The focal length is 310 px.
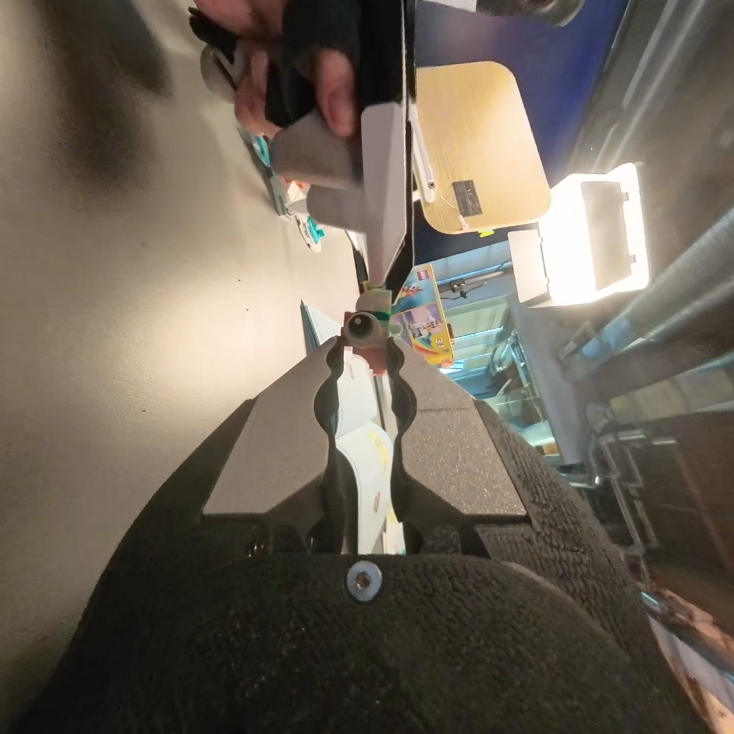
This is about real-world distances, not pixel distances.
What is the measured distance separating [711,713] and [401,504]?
6230mm

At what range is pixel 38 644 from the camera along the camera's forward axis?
0.068 m

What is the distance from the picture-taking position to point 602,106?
4.752ft

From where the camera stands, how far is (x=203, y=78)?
0.174 meters

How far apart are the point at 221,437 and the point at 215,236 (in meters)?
0.132

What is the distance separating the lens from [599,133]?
1.555 meters

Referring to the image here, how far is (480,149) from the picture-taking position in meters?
0.565

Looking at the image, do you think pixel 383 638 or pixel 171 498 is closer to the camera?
pixel 383 638

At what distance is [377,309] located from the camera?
139 mm

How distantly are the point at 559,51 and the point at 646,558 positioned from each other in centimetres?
526.2

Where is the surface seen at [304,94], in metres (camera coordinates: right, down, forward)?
(-0.026, -0.114, 0.130)

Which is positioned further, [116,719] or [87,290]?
[87,290]

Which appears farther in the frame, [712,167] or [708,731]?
[712,167]

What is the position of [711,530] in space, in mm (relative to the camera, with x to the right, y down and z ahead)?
(3352, 1607, 2993)

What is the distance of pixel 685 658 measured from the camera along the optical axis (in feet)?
9.730

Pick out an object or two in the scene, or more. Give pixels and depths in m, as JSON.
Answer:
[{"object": "lego box", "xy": [425, 317], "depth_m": 0.581}]

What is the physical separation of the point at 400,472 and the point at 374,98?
5.13 inches

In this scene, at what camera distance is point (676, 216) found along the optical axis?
268.9 cm
